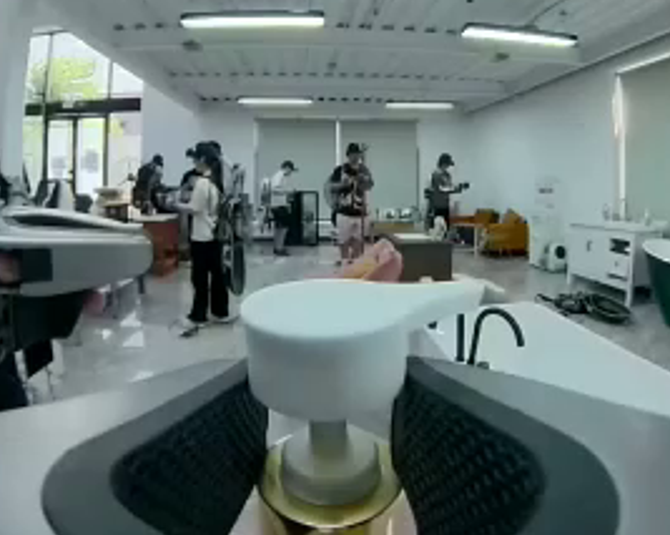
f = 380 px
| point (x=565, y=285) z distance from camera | 409 cm |
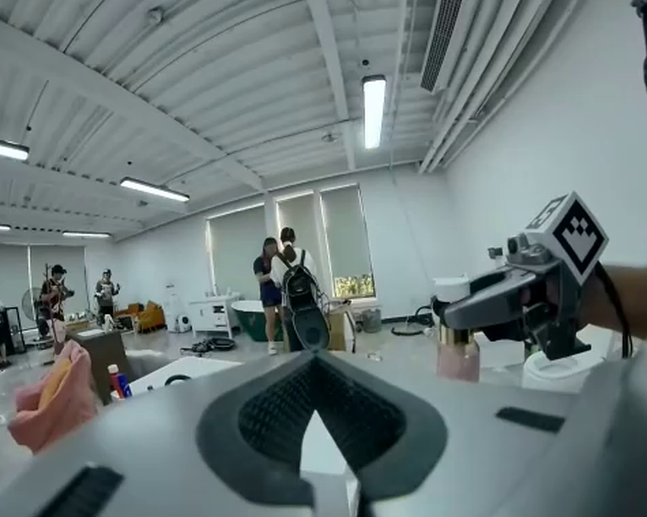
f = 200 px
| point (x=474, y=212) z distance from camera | 257 cm |
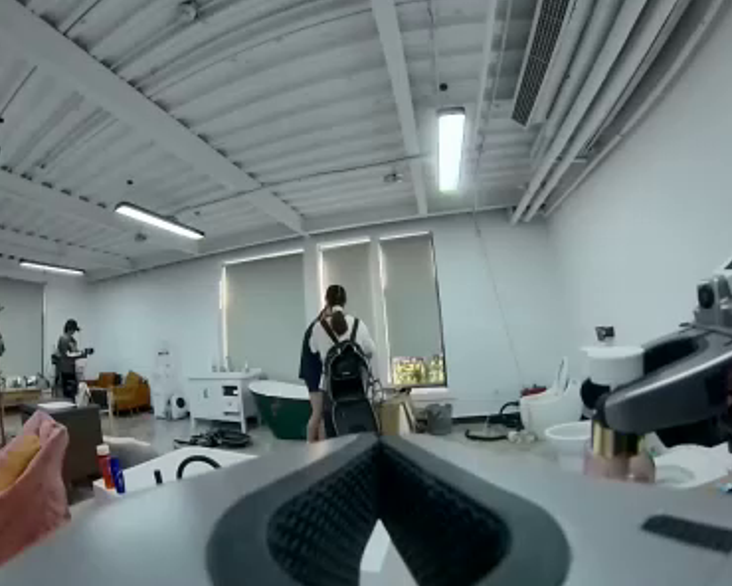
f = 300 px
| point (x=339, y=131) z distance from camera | 227 cm |
